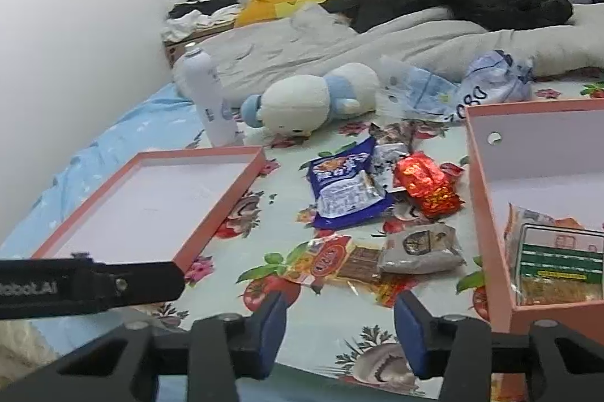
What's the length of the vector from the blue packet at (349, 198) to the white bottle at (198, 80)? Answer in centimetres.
34 cm
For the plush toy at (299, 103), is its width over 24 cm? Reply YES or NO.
NO
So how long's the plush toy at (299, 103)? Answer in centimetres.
25 cm
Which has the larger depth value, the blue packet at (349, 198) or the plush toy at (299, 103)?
The plush toy
